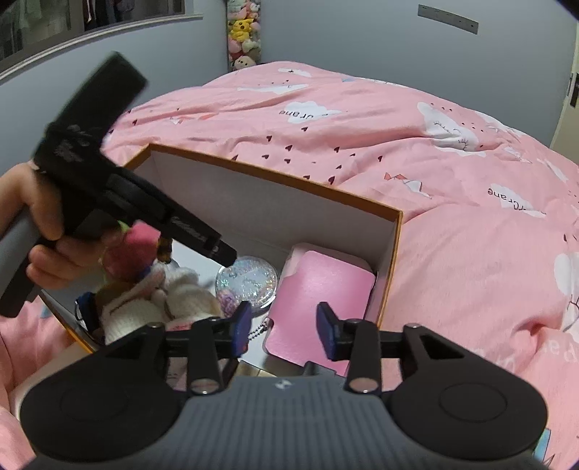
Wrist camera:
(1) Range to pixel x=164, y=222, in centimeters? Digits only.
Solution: 14
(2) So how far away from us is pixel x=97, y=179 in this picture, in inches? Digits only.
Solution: 5
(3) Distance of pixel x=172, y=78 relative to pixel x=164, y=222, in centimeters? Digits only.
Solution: 188
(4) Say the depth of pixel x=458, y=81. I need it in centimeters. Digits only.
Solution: 132
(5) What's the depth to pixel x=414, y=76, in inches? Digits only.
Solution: 58
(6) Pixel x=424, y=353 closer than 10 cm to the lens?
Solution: yes
